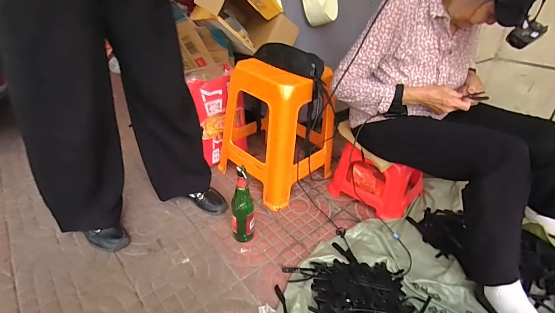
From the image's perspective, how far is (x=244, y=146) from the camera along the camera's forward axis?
1410 mm

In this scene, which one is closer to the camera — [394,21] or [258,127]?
[394,21]

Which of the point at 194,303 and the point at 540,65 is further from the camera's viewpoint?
the point at 540,65

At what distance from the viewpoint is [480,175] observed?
0.745 m

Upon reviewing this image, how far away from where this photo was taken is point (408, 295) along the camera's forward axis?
86.3 cm

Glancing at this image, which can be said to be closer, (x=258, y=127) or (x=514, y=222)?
(x=514, y=222)

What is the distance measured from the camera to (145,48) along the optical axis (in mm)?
803

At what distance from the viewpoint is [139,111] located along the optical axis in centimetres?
90.8

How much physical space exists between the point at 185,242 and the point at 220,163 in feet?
1.291

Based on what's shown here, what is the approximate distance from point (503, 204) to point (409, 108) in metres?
0.348

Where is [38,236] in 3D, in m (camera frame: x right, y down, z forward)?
(-0.766, 0.255, 0.978)

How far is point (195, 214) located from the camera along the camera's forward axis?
1086 millimetres

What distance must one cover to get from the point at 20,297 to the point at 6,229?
0.350 m

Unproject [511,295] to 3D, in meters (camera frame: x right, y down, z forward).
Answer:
(0.590, 0.350, 0.768)

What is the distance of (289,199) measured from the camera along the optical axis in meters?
1.158

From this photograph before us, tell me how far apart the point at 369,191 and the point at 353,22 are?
78.1 cm

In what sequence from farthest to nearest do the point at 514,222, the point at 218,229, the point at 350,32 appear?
the point at 350,32 > the point at 218,229 > the point at 514,222

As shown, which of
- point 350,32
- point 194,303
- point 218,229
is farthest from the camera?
point 350,32

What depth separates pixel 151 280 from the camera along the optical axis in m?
0.866

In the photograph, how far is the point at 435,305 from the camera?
33.67 inches

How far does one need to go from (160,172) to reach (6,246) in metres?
0.509

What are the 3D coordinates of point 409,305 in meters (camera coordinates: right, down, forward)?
(0.361, 0.406, 0.834)

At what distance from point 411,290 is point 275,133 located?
0.619 m
